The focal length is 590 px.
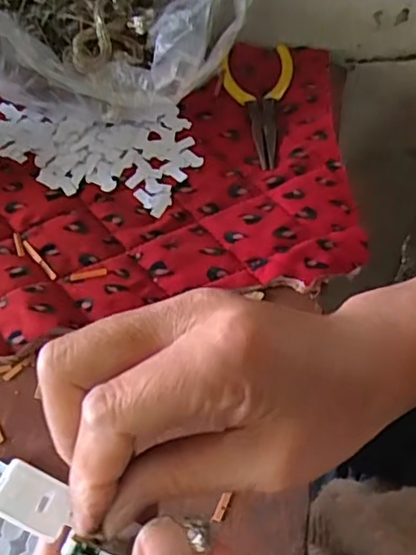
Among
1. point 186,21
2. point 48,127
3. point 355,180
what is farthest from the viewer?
point 355,180

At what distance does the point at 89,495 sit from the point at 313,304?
206 mm

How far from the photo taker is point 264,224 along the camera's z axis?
375mm

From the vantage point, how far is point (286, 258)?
360 millimetres

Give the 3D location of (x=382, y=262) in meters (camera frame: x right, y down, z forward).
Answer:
(0.204, -0.017, 0.694)

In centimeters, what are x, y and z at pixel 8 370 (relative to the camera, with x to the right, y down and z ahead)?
(-11.4, 5.4, 34.1)

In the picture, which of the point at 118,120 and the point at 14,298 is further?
the point at 118,120

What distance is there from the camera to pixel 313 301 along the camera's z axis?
356 mm

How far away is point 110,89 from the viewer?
40.0 centimetres

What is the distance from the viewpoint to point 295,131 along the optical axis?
0.417 m

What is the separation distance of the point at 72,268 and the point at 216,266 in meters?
0.087

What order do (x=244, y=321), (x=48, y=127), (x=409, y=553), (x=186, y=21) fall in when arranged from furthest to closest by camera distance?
(x=48, y=127) → (x=186, y=21) → (x=409, y=553) → (x=244, y=321)

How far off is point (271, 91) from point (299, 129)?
3.7 cm

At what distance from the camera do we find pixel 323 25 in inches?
17.52

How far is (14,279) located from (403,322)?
8.90 inches

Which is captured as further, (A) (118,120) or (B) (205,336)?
(A) (118,120)

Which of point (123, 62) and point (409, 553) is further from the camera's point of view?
point (123, 62)

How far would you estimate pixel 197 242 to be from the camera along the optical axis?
37.3cm

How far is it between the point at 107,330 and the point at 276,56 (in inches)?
12.80

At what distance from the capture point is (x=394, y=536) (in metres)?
0.337

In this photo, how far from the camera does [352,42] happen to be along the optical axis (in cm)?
45.4

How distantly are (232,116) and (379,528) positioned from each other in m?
0.289

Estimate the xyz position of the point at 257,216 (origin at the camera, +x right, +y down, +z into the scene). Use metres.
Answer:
(0.032, -0.038, 0.380)
